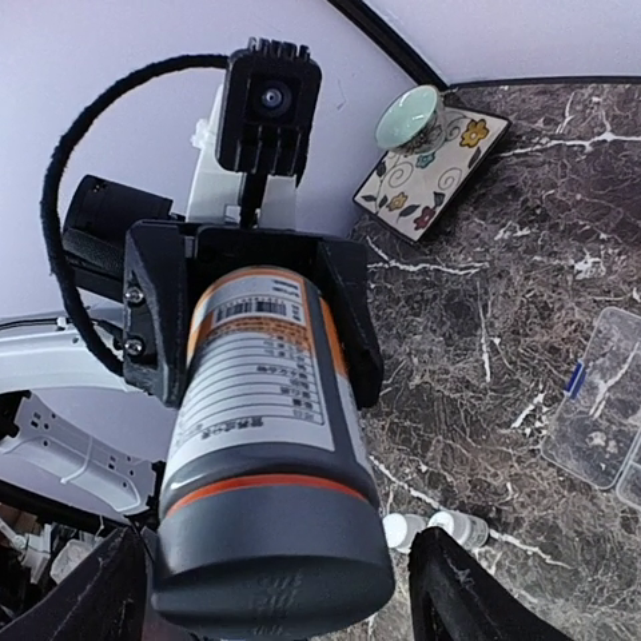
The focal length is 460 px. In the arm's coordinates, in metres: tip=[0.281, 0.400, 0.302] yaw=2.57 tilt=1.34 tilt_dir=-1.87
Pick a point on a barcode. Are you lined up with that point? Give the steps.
Barcode: at (251, 306)
Where the gripper would land if lowered vertically: (277, 554)
Error right in the picture ~ 0.004 m
Error up in the picture ~ 0.068 m
Picture right, in the arm's axes = (cos(yaw), sin(yaw)) = (cos(2.57), sin(2.57)) = (-0.841, 0.541)
Picture up, in the arm's axes = (-sin(yaw), cos(yaw)) = (-0.541, -0.841)
Move = error right * picture right + error up * picture up = 0.004 * (-0.841, 0.541) + 0.068 * (-0.541, -0.841) = (-0.040, -0.055) m
New position = tip + move = (0.281, 0.400) + (-0.040, -0.055) = (0.241, 0.345) m
Length of the move = sqrt((-0.040)**2 + (-0.055)**2) = 0.068 m
Lined up (within 0.02 m)? 0.068 >= 0.02, so no
